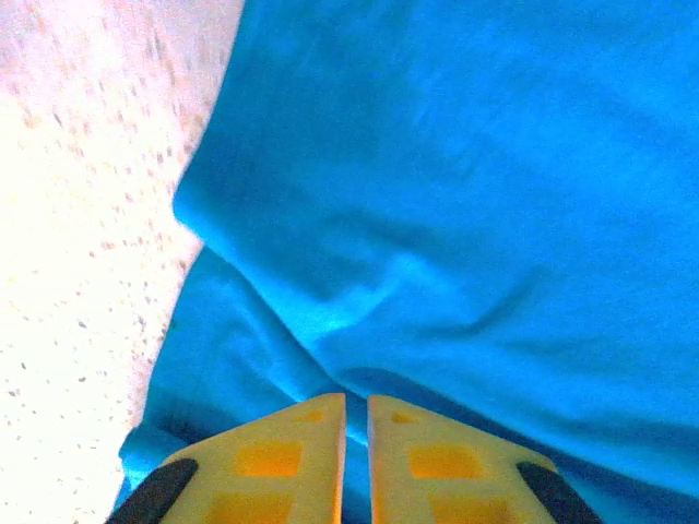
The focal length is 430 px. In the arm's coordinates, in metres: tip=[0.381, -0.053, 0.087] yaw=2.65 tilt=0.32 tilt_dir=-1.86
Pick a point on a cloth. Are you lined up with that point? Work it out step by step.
Cloth: pixel (438, 195)
Going straight down, the gripper lands at: (368, 317)
Gap right in the image ≈ 0.026 m
Gap up in the image ≈ 0.048 m
Image right, in the arm's axes = (cos(yaw), sin(yaw)) = (cos(2.65), sin(2.65)) = (-0.882, 0.472)
Image up, in the arm's axes = (-sin(yaw), cos(yaw)) = (-0.472, -0.882)
Move = gap right × image right + gap up × image up = 0.026 × (-0.882, 0.472) + 0.048 × (-0.472, -0.882) = (-0.046, -0.030) m
New position = tip + move = (0.381, -0.053) + (-0.046, -0.030) = (0.335, -0.083) m
Length of the move = √((-0.046)² + (-0.030)²) = 0.055 m
Lined up (within 0.02 m)? 0.055 ≥ 0.02, so no
